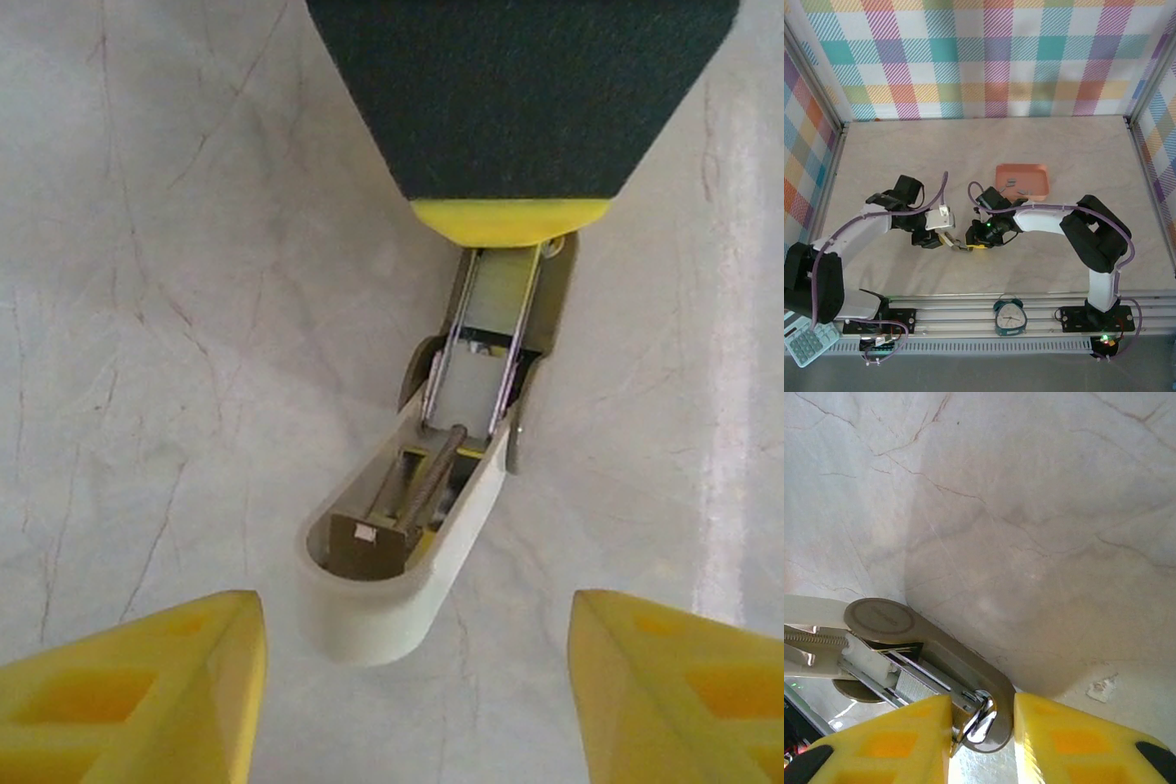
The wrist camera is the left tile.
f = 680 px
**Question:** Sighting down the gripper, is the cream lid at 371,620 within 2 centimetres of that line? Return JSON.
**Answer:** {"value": true}

